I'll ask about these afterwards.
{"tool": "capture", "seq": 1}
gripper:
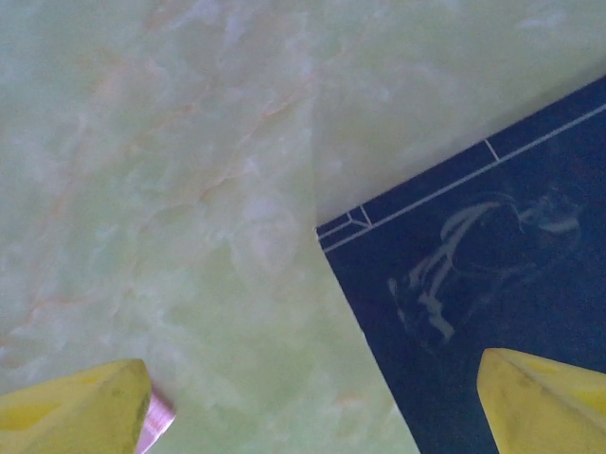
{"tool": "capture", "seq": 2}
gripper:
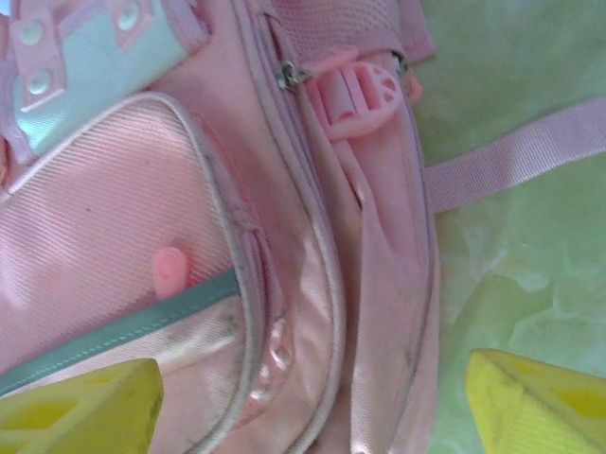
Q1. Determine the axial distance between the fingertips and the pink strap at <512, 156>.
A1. Approx. 117 mm.

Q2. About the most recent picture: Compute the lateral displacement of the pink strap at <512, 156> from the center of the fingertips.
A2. Right 104 mm.

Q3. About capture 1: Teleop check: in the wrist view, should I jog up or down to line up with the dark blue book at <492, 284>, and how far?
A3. Up 2 mm.

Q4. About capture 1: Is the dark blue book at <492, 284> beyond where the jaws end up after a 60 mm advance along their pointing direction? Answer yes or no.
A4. No.

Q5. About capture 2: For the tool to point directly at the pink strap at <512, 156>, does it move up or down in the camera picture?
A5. Up.

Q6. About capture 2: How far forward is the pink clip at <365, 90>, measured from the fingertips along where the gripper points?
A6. Approx. 97 mm.

